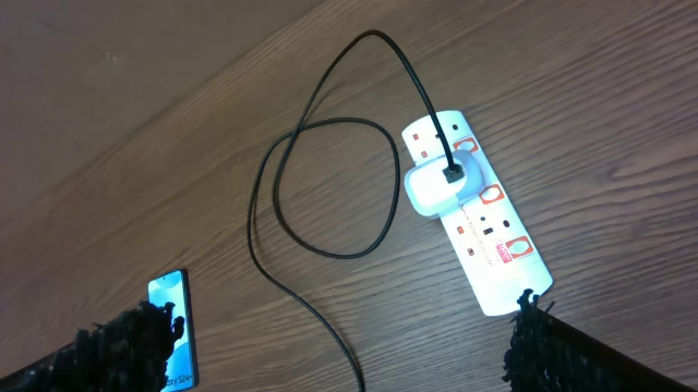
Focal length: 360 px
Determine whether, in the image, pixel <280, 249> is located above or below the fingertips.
above
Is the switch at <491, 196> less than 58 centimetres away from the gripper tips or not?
yep
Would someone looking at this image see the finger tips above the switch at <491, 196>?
nope
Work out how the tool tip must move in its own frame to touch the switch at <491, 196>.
right: 0.136 metres / down: 0.070 metres / forward: 0.233 metres
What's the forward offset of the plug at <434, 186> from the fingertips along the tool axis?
0.227 metres
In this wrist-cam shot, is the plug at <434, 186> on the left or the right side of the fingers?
right
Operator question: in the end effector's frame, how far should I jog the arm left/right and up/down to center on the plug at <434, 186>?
right: 0.080 metres / down: 0.058 metres
